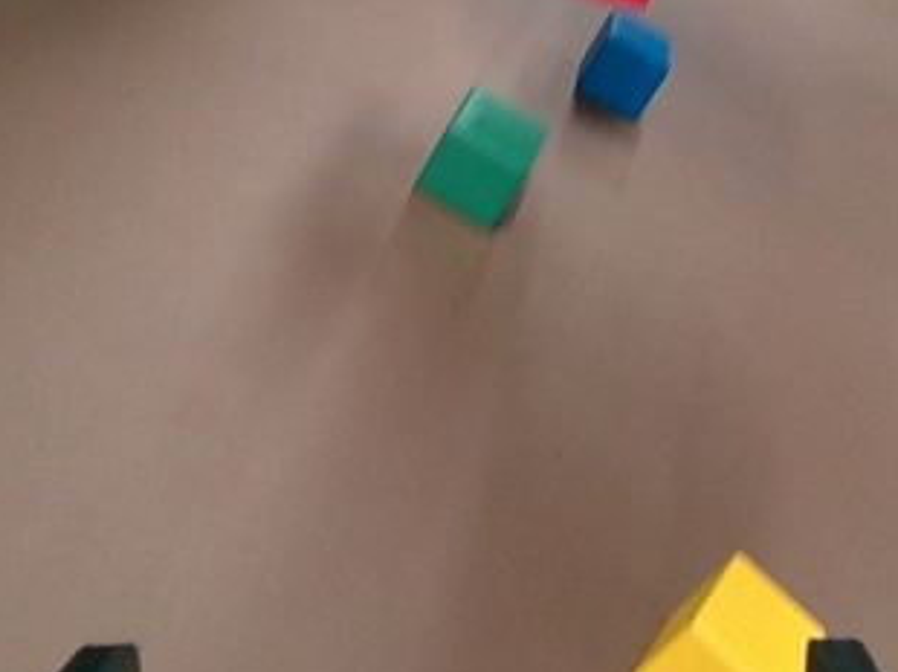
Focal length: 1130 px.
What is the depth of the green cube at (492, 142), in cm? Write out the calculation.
True size ≈ 6.6 cm
Edge pixels: (455, 212), (513, 105)
Apparent size = √((513 - 455)² + (212 - 105)²) = 122 px
Depth = focal length · true size / apparent size = 1130 · 6.6 / 122 = 61.1 cm
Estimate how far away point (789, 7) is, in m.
1.154
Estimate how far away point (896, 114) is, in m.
1.081
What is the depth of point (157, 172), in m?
0.528
